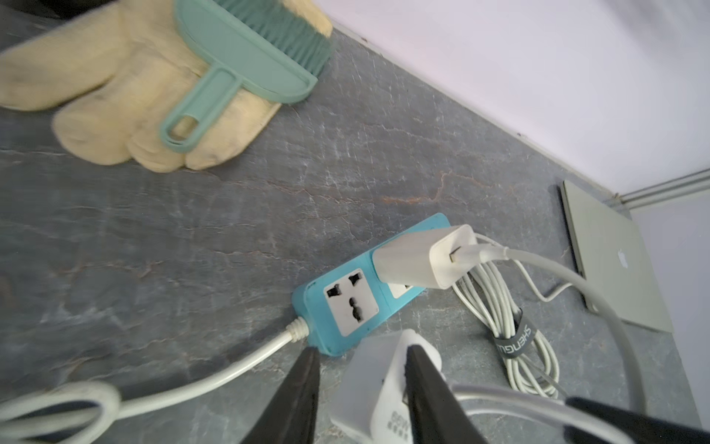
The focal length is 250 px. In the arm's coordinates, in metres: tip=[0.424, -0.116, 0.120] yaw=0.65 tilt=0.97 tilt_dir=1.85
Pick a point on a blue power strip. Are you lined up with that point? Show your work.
Blue power strip: at (315, 307)
Spot straight below the gripper: (290, 347)
Gap right in the picture: about 0.006 m
Gap up in the picture: about 0.023 m
Picture right, in the arm's axes = (cos(yaw), sin(yaw)) = (cos(0.65), sin(0.65)) = (0.796, 0.605)
Picture up, in the arm's axes = (-sin(yaw), cos(yaw)) = (-0.605, 0.796)
Move = gap right * picture right + gap up * picture up = 0.006 * (0.796, 0.605) + 0.023 * (-0.605, 0.796) = (-0.009, 0.022) m
Target = tip + move = (0.424, -0.116) + (-0.009, 0.022) = (0.415, -0.094) m
Length of the move = sqrt((-0.009)^2 + 0.022^2) = 0.024 m
Lined up (within 0.02 m)? 0.024 >= 0.02, so no
